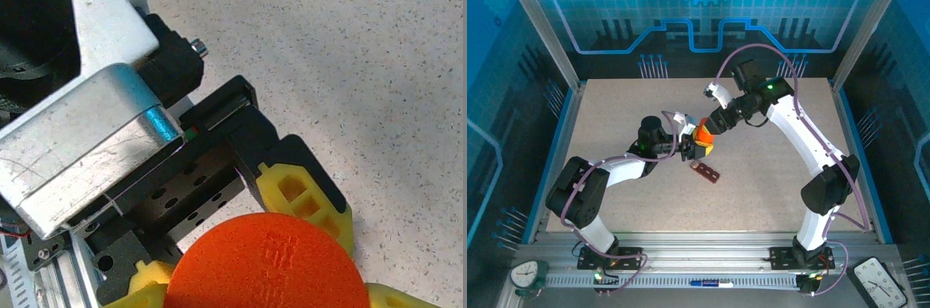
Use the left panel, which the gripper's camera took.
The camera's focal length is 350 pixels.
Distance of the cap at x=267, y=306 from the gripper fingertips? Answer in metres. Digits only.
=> 0.016
